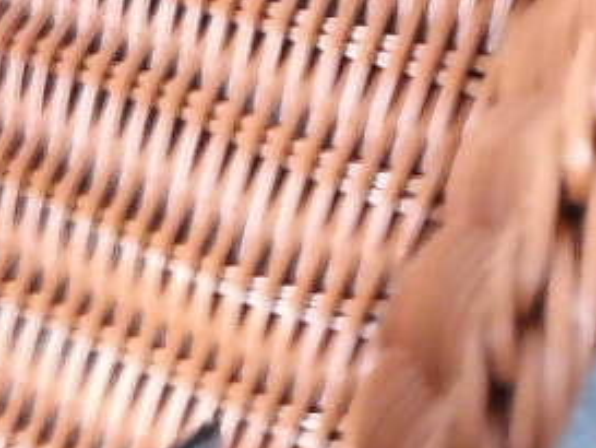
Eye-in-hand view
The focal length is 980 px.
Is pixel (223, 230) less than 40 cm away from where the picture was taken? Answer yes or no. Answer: yes
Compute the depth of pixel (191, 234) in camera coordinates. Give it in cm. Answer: I'd say 18.1 cm.
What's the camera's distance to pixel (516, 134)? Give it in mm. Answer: Somewhere near 114 mm.
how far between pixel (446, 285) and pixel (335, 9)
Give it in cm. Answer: I'd say 7.9 cm.
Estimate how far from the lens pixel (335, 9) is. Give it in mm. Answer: Roughly 175 mm from the viewpoint.
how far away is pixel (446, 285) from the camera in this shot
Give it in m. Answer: It's about 0.111 m away.
